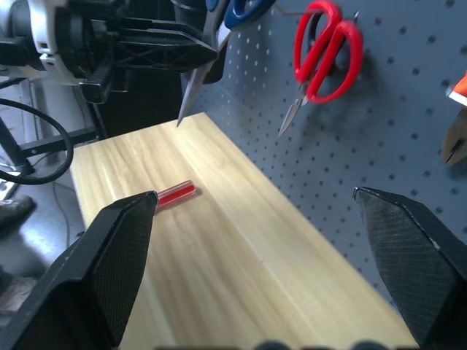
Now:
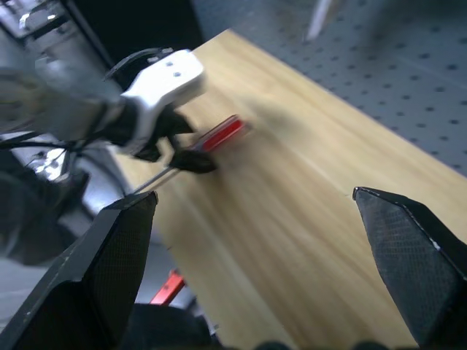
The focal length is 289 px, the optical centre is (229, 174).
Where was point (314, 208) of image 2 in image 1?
[234, 268]
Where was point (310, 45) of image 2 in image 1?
[261, 140]
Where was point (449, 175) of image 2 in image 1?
[339, 261]
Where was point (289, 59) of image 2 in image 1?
[244, 147]
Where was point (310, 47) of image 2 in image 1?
[261, 141]
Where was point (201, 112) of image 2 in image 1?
[164, 171]
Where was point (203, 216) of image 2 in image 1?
hidden
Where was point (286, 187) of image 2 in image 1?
[216, 247]
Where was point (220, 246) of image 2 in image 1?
[148, 286]
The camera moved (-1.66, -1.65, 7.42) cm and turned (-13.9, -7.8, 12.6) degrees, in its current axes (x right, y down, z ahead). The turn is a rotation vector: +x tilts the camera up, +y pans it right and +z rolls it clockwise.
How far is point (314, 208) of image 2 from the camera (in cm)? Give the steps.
Match in image 1: (234, 268)
Lens distortion: small
With the camera's turn undone = (234, 268) rotated by (13.9, 7.8, -12.6) degrees = (285, 189)
Disparity in x = 285 - 314 = -29 px
Pixels from centre = 285 - 229 = 56 px
Depth = (focal length * move right - pixels from centre * move ahead) / disparity = (289 * (-1.66) - 56 * 7.42) / (-29) = (-479.74 - 415.52) / (-29) = -895.26 / (-29) = 30.9 cm
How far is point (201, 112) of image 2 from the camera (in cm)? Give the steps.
Match in image 1: (164, 171)
Lens distortion: small
With the camera's turn undone = (164, 171) rotated by (13.9, 7.8, -12.6) degrees = (196, 111)
Disparity in x = 196 - 201 = -5 px, too small to triangulate
Depth by eye: about 42.8 cm
